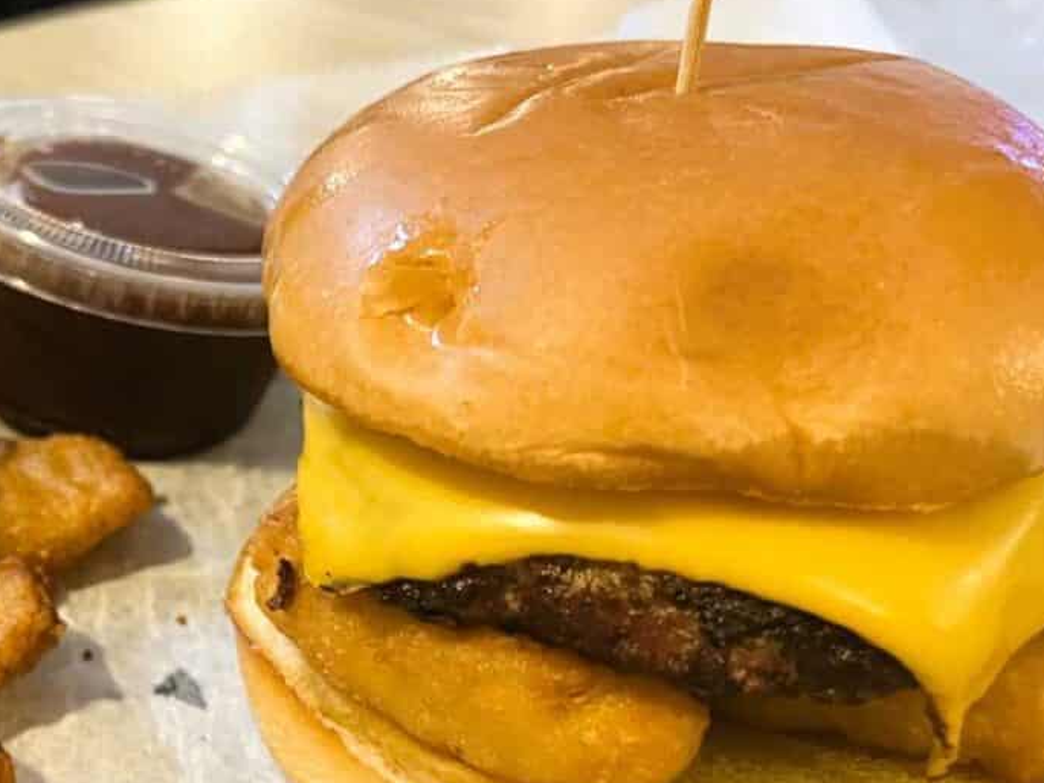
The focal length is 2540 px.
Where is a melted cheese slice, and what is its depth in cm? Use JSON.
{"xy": [734, 542], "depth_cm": 31.0}
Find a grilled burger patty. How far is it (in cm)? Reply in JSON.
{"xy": [658, 628], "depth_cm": 31.5}
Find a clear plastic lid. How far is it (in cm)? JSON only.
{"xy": [101, 208], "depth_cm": 43.2}
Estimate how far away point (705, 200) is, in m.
0.32
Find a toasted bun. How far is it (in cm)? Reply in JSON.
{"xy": [710, 273], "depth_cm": 31.0}
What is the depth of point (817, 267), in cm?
31.0
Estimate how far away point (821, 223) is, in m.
0.31
